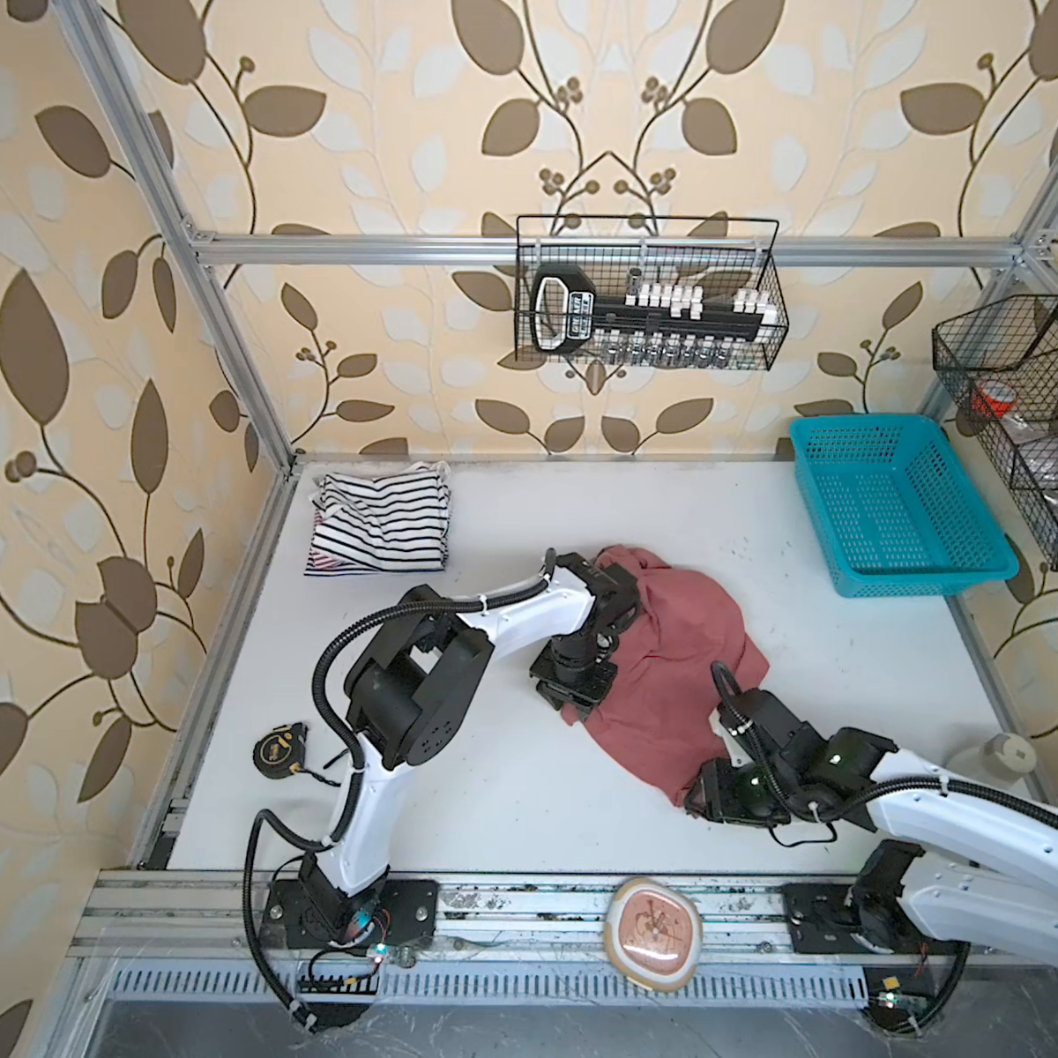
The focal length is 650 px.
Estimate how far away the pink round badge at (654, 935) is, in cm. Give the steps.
Physical size ≈ 10.8 cm
Opposite edges: (605, 935), (703, 935)
Apparent size = 703 - 605 = 98 px
Distance from the camera = focal length × physical size / apparent size = 650 × 10.8 / 98 = 71.6 cm
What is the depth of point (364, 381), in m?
1.128
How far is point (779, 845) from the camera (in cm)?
70.1
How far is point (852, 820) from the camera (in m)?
0.605
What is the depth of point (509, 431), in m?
1.214
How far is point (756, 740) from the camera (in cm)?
66.1
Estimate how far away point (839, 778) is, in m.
0.595
